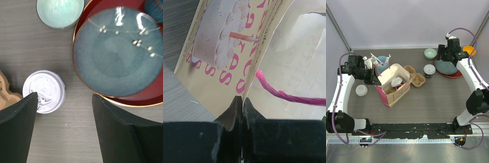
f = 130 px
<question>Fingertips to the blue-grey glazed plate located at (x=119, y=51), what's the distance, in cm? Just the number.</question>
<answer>24.1</answer>
